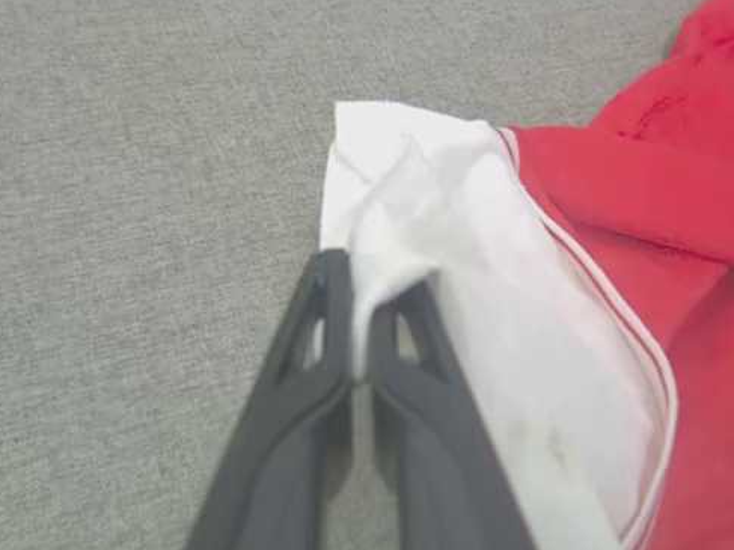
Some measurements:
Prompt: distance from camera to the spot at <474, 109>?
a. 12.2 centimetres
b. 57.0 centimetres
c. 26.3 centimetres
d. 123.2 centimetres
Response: c

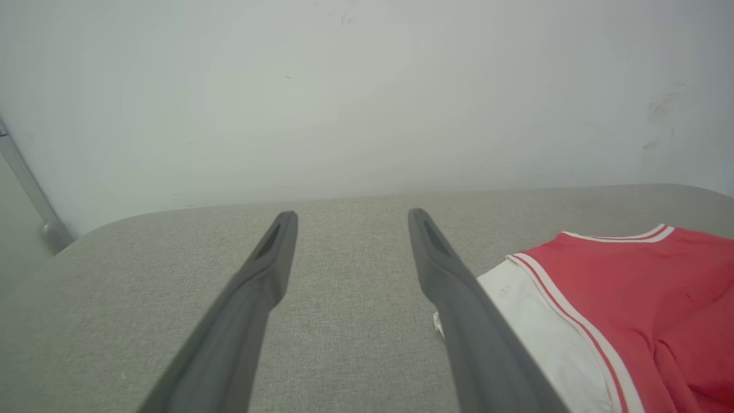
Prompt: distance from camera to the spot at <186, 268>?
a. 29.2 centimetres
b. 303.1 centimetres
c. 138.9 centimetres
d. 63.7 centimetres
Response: a

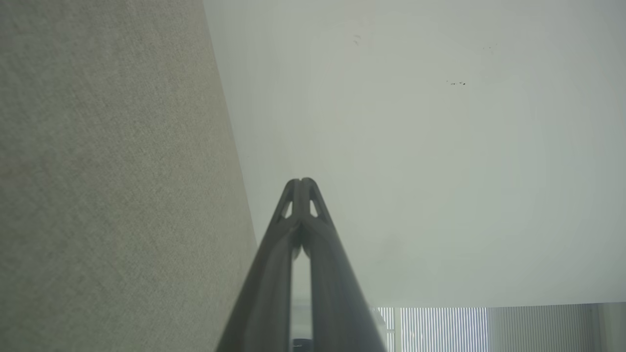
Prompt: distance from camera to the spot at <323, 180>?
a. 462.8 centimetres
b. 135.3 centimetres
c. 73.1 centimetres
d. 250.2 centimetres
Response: c

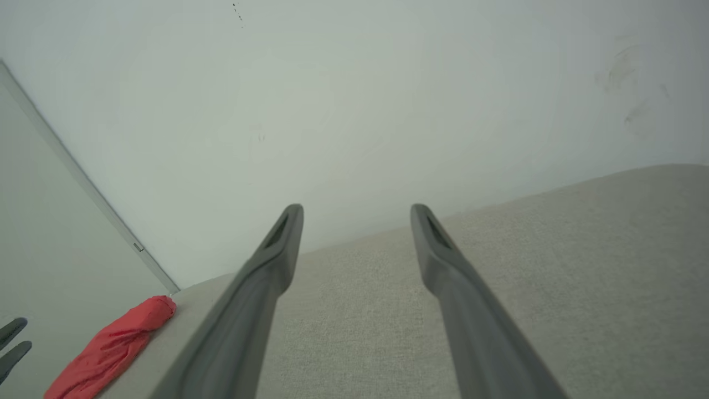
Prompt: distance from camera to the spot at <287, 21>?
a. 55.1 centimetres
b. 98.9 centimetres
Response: a

